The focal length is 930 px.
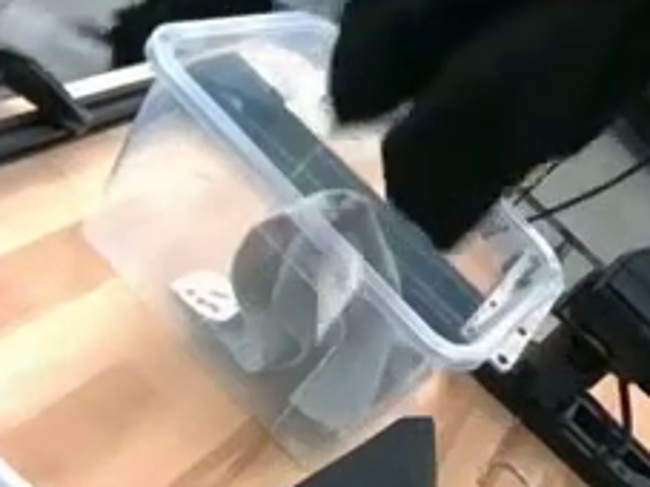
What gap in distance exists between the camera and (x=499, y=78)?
39.6cm

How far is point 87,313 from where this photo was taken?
588 mm

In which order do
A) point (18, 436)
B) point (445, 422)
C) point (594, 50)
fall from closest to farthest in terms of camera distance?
point (594, 50)
point (18, 436)
point (445, 422)

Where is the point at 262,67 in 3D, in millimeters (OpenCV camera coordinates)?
(-37, -115, 648)

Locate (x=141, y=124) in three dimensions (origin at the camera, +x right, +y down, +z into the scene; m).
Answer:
(-0.098, -0.066, 0.566)

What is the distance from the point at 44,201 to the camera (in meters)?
0.63

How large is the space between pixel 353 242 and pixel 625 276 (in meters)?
0.24

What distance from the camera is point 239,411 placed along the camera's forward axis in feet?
1.97

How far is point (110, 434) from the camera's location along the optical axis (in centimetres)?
53.8

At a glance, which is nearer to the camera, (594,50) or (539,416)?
(594,50)

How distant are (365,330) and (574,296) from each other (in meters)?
0.26

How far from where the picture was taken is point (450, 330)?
0.60 meters

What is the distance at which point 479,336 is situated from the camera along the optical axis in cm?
54.7

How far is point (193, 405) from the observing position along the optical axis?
0.58 m

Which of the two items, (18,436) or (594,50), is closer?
(594,50)

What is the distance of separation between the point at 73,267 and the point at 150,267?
0.142ft

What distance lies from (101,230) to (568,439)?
15.54 inches

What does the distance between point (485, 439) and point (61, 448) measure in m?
0.33

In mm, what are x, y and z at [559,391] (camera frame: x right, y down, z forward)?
(195, 124, 756)

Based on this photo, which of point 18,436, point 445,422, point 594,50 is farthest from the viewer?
point 445,422

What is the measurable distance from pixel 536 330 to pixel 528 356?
27mm

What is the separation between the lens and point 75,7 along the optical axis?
8.007 feet
